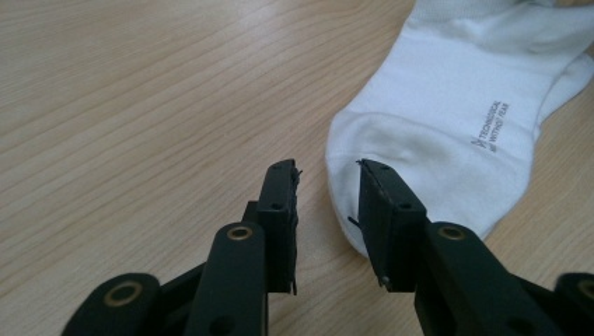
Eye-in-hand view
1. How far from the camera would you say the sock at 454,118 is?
Approximately 14.4 centimetres.
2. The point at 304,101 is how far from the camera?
Approximately 16.0 centimetres.
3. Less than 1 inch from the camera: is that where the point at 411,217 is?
No.
